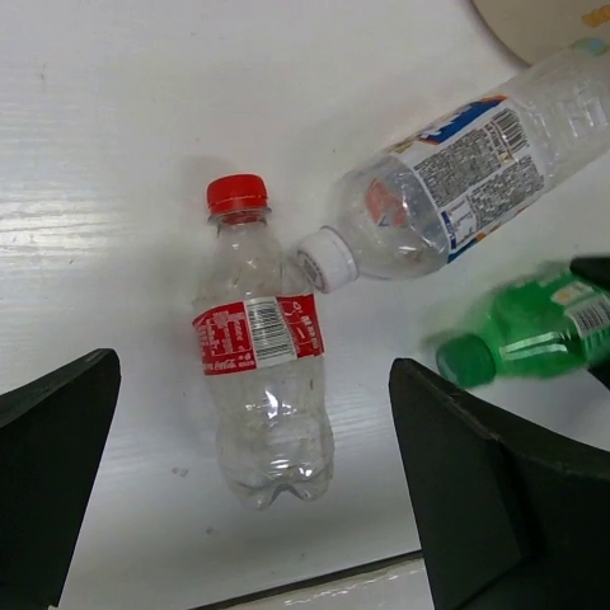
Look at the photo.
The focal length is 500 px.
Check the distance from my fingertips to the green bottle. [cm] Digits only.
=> 20.4
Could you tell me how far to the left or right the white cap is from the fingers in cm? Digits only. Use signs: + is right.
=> 3.1
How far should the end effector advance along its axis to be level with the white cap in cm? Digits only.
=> 9.6
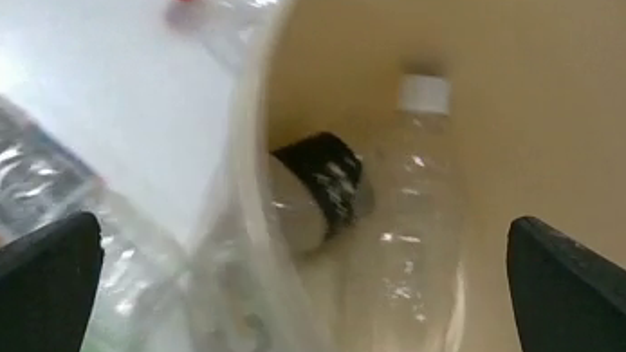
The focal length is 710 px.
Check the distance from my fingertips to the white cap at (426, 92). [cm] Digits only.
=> 27.1
